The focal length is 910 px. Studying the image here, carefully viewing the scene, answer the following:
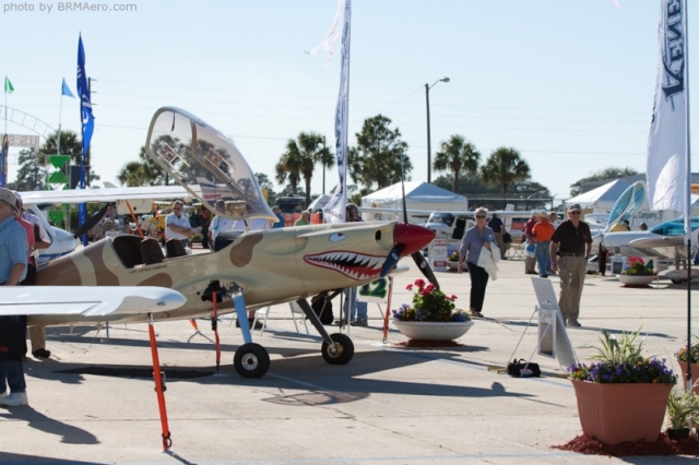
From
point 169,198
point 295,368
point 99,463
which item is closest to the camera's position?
point 99,463

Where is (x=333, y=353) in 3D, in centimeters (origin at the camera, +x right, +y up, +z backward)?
(-18, -138, -1042)

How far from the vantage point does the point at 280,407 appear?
777cm

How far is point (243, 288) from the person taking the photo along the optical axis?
32.5 feet

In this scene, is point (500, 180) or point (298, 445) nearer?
point (298, 445)

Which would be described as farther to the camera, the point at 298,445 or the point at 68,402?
the point at 68,402

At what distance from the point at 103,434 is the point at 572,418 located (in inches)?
146

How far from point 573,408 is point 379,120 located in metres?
66.8

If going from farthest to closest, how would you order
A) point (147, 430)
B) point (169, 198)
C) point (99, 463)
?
point (169, 198), point (147, 430), point (99, 463)

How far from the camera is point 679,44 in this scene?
751 centimetres

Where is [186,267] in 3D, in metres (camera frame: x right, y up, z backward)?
(-1.81, -0.39, -10.10)

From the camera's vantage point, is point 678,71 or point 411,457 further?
point 678,71

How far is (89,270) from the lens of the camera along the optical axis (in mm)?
10492

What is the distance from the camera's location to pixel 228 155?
10.4 metres

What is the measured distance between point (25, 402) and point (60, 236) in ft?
31.7

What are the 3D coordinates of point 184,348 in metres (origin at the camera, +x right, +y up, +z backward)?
(-2.14, -1.50, -11.74)

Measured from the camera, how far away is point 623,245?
86.7 feet

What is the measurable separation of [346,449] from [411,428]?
35.8 inches

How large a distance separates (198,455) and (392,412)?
216cm

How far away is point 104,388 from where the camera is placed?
28.3ft

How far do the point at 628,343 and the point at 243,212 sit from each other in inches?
204

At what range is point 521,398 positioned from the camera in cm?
826

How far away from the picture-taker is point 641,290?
72.9 ft
